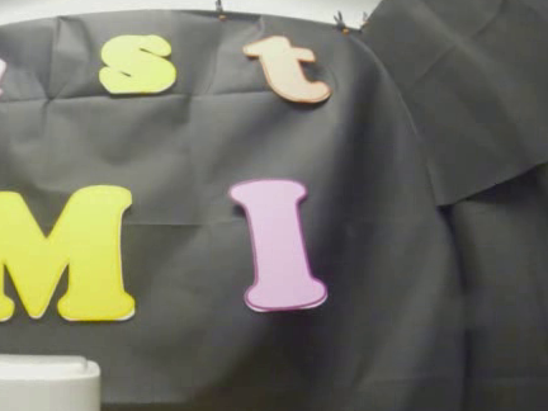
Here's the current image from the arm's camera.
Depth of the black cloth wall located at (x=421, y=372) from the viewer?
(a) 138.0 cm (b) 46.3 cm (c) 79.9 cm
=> c
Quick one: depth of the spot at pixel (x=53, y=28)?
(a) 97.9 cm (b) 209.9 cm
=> a
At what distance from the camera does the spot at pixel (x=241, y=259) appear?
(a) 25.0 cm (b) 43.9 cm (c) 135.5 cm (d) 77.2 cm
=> d
